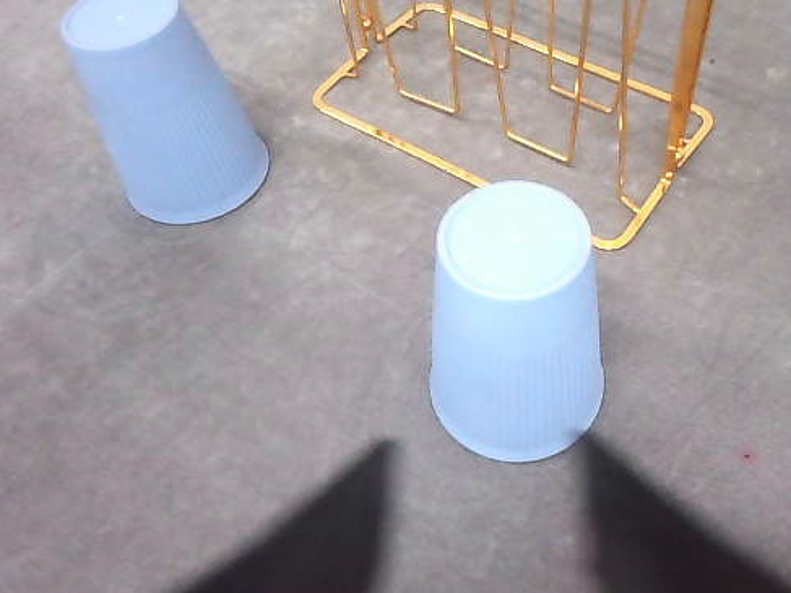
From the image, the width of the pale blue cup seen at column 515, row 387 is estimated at 6.5 cm.
